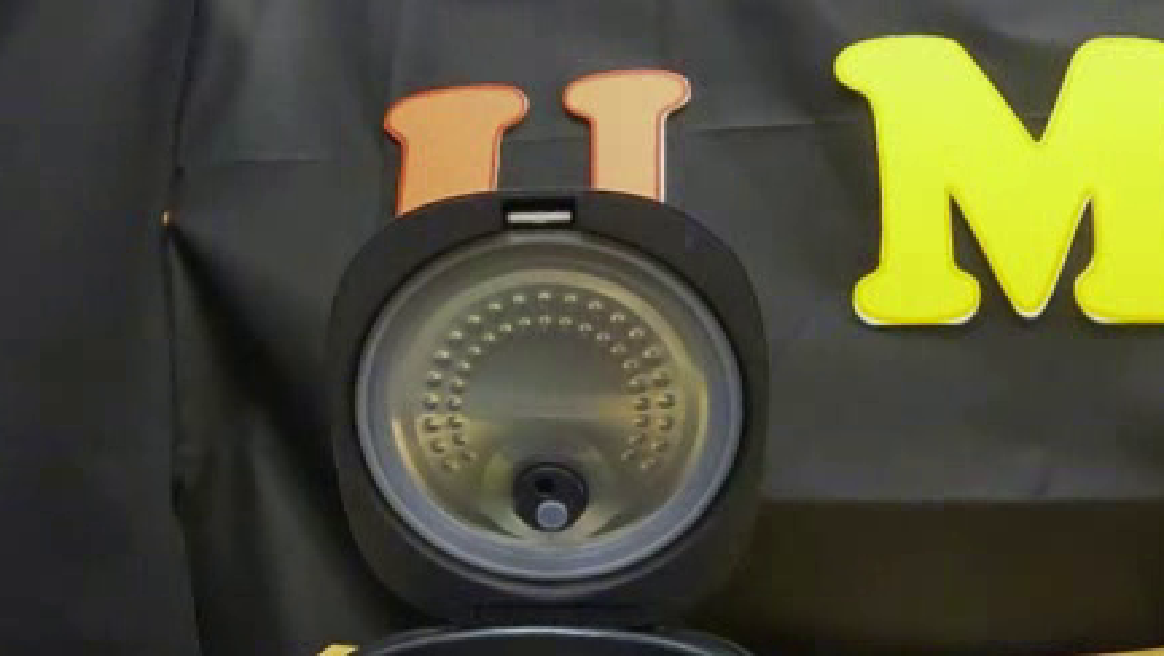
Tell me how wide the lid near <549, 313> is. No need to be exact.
21 centimetres.

